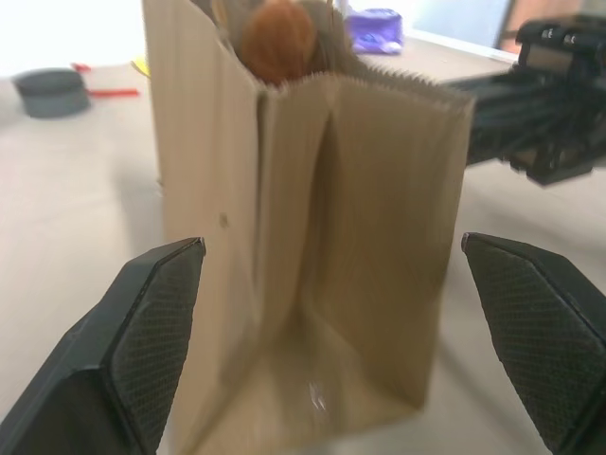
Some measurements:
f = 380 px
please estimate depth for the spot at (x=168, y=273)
7.7 centimeters
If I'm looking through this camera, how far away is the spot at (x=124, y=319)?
6.1 centimeters
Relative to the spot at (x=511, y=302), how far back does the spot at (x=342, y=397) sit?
7.5 centimeters
